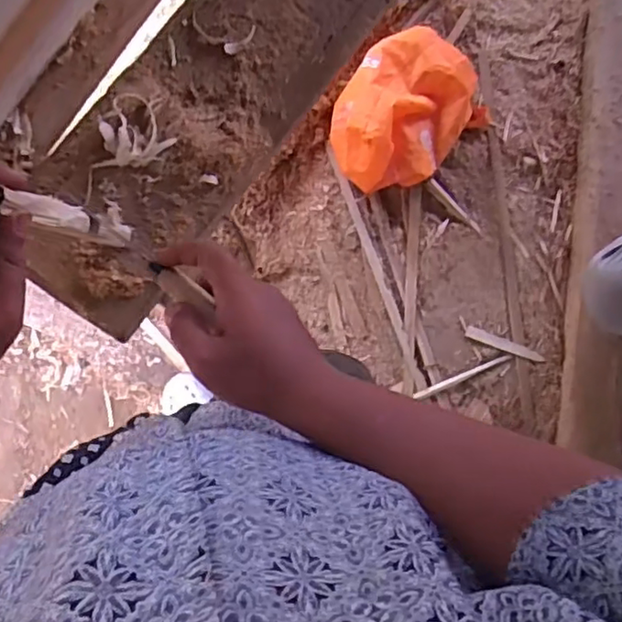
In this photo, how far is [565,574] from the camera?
0.283 metres

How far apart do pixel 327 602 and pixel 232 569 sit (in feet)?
0.126

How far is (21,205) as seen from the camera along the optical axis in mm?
368

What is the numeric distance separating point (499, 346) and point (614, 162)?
49.6 centimetres

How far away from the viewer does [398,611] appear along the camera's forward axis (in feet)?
0.735

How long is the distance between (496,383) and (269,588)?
118.2 centimetres

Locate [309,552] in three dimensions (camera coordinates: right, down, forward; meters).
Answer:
(-0.001, 0.100, 0.266)

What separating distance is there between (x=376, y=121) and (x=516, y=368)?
591 mm

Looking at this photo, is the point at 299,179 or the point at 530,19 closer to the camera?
the point at 299,179

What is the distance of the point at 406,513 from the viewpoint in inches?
11.32

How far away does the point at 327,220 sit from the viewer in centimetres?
137.1

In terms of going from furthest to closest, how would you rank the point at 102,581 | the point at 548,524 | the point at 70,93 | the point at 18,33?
the point at 70,93, the point at 18,33, the point at 548,524, the point at 102,581

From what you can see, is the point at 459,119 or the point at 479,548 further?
the point at 459,119

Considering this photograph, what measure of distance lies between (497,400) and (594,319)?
25.3 cm

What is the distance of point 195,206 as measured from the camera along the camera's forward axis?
0.580 meters

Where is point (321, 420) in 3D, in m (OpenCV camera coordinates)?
(0.007, 0.065, 0.386)

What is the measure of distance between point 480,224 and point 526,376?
0.355m

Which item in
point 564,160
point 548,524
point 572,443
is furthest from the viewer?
point 564,160

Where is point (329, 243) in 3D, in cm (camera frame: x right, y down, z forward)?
(3.9, -14.4, 136.3)

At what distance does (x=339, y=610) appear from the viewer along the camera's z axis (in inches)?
9.18

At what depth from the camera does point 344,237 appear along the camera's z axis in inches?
54.15

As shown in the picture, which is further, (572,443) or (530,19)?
(530,19)

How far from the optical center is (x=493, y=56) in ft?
5.012
